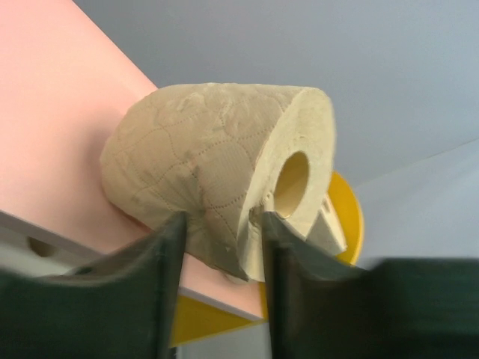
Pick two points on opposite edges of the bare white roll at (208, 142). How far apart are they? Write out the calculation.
Real size ≈ 13.5 cm
Endpoints: (142, 100), (318, 212)
Size in pixels = √((318 - 142)² + (212 - 100)²) = 209 px
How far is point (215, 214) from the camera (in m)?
0.130
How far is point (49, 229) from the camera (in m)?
0.148
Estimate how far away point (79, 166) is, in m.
0.180
